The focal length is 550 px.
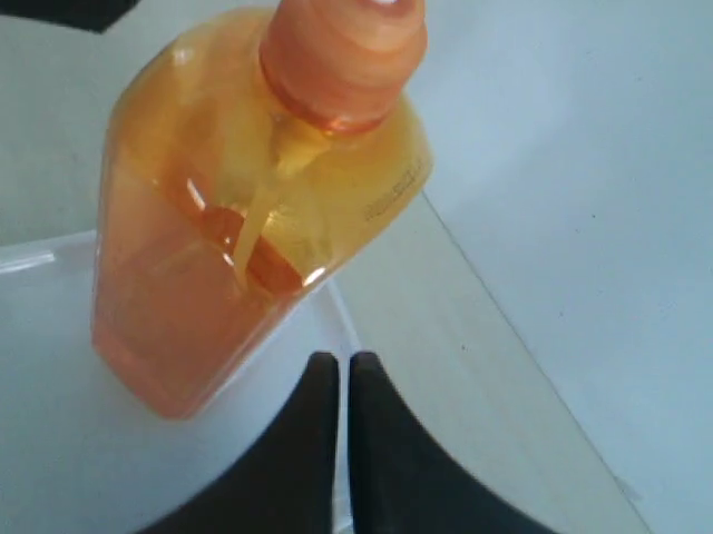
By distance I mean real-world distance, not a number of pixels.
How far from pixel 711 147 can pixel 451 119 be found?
0.16 metres

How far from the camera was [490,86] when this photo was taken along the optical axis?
35.9 cm

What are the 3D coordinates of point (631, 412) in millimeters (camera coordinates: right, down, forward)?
(179, 110, 360)

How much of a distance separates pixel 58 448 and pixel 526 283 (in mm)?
298

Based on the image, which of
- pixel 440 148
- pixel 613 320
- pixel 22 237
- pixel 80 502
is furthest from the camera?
pixel 440 148

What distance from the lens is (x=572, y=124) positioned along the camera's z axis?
326 millimetres

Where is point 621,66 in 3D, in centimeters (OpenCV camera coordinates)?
(14.1, -9.4, 29.4)

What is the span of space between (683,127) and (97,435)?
0.33 meters

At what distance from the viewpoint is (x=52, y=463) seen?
256 mm

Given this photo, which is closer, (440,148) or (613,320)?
(613,320)

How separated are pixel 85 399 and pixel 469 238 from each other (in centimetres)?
27.4

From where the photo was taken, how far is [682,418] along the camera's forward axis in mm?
335

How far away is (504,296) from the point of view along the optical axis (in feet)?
1.34

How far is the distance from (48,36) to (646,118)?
14.26 inches

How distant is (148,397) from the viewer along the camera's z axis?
0.27m

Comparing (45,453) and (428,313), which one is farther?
(428,313)

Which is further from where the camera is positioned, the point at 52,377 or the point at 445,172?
the point at 445,172

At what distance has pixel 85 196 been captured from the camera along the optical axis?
0.32 metres

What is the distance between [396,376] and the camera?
350 millimetres

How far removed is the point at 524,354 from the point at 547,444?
6.2cm

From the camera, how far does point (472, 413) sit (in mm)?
361

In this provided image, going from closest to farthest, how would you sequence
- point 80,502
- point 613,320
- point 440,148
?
point 80,502, point 613,320, point 440,148

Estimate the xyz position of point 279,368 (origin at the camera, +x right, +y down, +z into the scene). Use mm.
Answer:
(-44, 74, 321)
